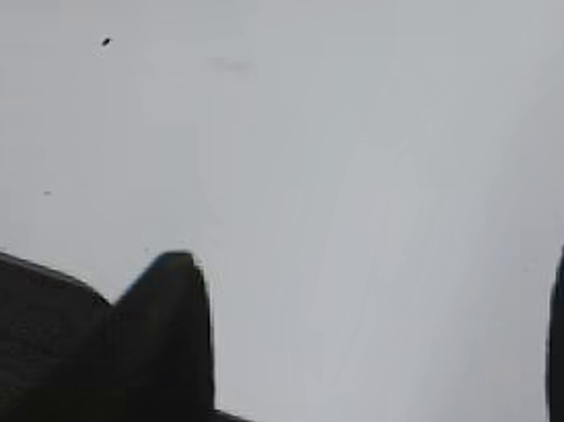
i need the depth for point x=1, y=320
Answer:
Depth: 1.144 m.
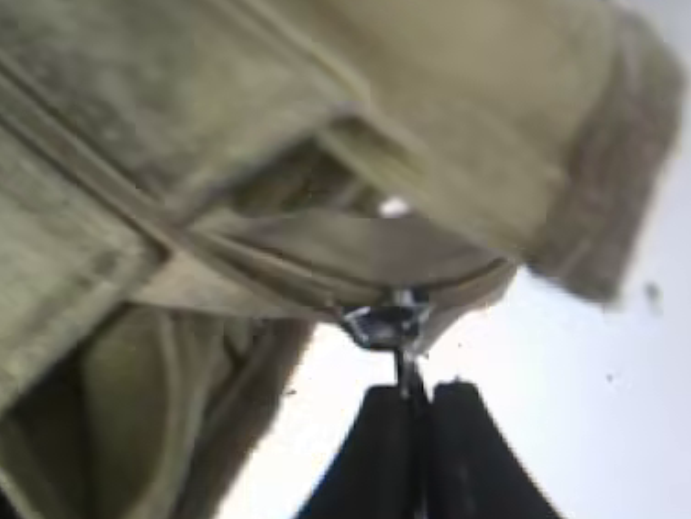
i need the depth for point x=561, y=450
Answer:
Depth: 0.289 m.
